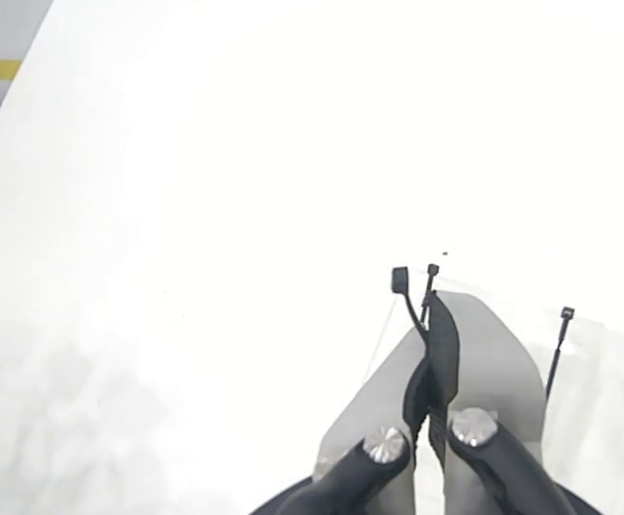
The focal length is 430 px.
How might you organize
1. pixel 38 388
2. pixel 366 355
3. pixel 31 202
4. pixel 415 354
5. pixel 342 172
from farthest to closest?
pixel 31 202 → pixel 38 388 → pixel 342 172 → pixel 366 355 → pixel 415 354

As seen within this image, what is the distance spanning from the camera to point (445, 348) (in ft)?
0.329

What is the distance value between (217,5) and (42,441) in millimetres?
363

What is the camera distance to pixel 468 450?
72 millimetres

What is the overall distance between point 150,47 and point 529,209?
1.187 feet

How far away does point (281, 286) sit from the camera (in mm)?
302

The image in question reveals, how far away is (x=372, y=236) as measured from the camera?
26.8 cm

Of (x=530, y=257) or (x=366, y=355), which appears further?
(x=366, y=355)

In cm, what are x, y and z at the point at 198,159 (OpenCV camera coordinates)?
(-7.5, -6.9, 38.2)

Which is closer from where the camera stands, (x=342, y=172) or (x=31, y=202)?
(x=342, y=172)

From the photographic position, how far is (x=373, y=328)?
25.0 centimetres

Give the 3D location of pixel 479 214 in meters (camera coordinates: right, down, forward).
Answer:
(0.092, -0.025, 0.228)

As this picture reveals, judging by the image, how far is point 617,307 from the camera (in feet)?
0.551

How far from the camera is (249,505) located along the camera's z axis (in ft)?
0.883

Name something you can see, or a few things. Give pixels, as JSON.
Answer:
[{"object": "zip tie", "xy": [431, 277]}]

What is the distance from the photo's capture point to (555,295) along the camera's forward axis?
0.189m

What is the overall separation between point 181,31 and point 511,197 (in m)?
0.322

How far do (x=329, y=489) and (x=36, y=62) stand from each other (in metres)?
0.575
